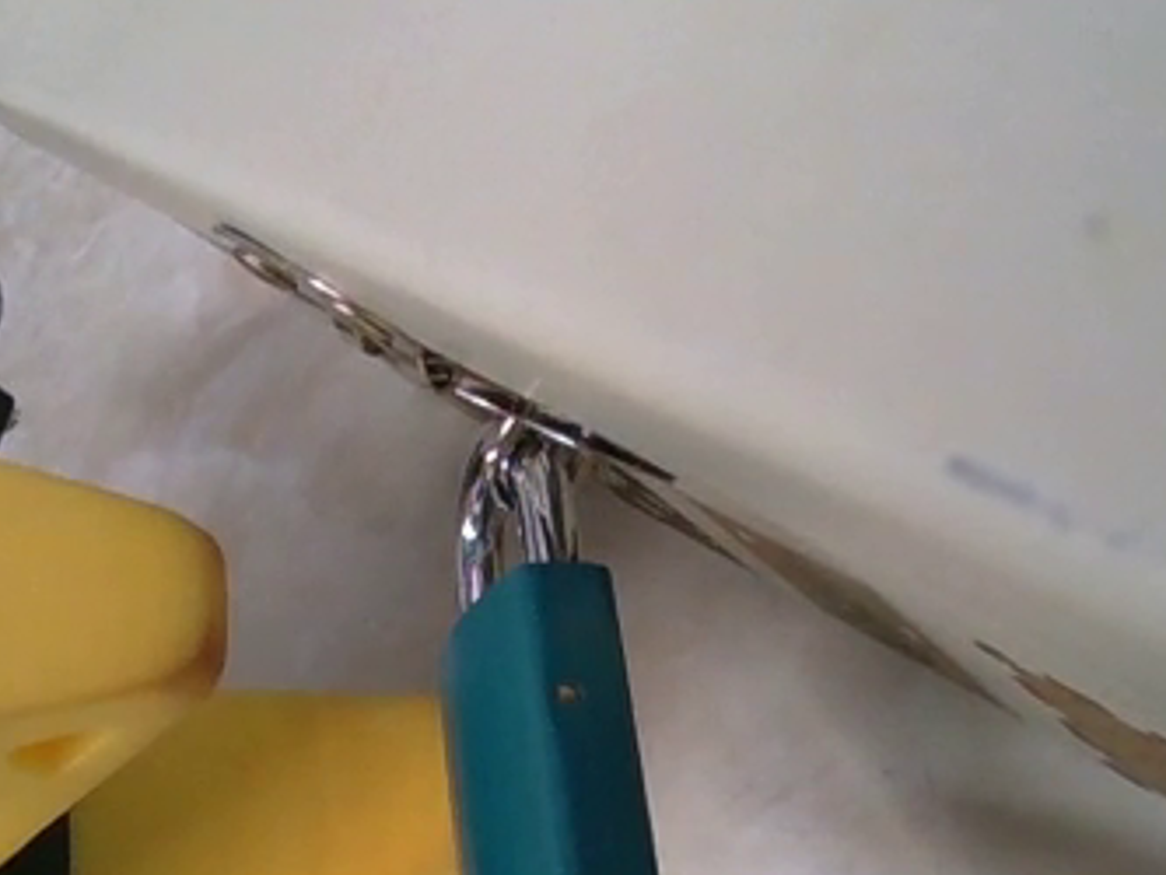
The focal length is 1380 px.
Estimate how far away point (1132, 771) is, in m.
0.110
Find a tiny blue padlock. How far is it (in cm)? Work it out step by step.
Location: (540, 715)
Opposite edges: (446, 709), (627, 692)
Apparent size = sqrt((627 - 446)**2 + (709 - 692)**2) = 182 px
Real size ~ 1.3 cm
Depth = focal length * real size / apparent size = 1380 * 1.3 / 182 = 9.9 cm
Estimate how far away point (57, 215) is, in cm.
40.9
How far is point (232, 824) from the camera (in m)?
0.153
